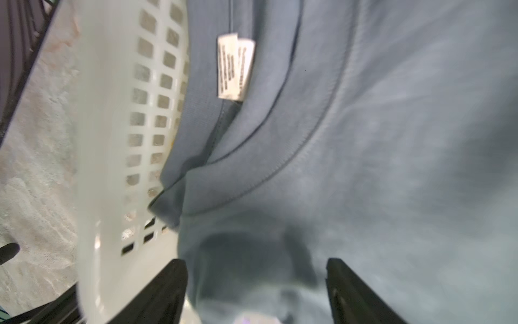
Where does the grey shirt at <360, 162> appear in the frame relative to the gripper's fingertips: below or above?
above
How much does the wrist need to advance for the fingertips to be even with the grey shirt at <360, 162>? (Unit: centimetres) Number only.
2.0
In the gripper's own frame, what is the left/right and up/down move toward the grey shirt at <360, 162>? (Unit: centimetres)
5.3 right, 4.7 up
